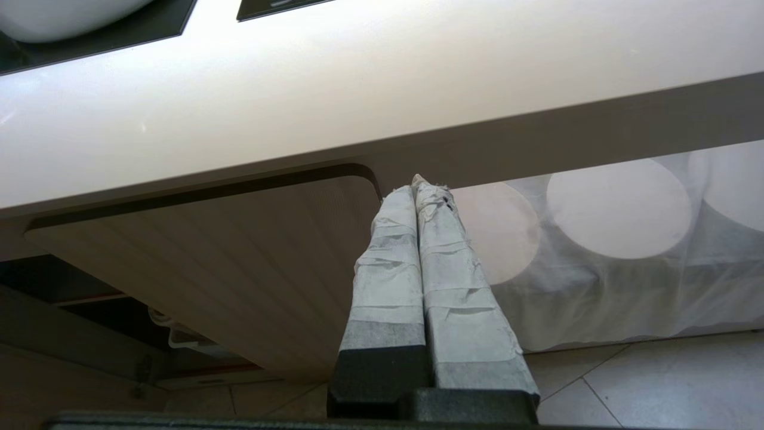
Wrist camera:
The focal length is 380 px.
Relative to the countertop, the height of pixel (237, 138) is 0.0 centimetres.
